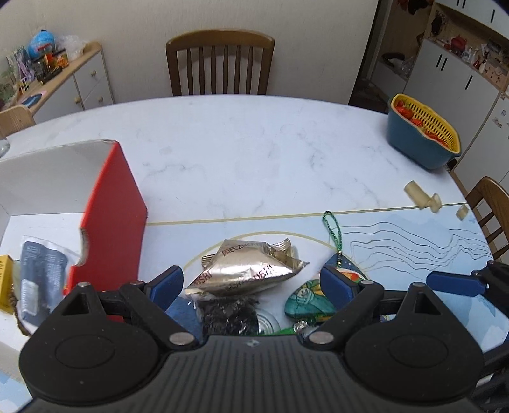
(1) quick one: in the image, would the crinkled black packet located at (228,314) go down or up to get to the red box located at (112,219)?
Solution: up
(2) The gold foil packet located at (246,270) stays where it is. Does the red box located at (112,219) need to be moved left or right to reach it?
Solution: right
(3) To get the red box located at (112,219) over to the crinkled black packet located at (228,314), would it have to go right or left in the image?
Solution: right
